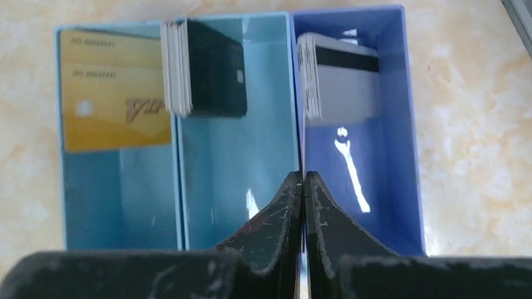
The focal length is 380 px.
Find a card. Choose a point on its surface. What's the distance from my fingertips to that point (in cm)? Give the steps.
Where the fingertips would meet: pixel (304, 177), depth ≈ 14.9 cm
Card: pixel (116, 116), depth ≈ 24.3 cm
Ahead = object depth - fingertip depth = 24.3 - 14.9 = 9.4 cm
Right of the fingertips ≈ -12.4 cm
Down from the fingertips ≈ -2.6 cm
Total distance = √(ahead² + right² + down²) = √(9.4² + (-12.4)² + (-2.6)²) = 15.8 cm
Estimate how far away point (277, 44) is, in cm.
30.7
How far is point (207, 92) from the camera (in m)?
0.241
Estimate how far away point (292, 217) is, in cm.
9.6
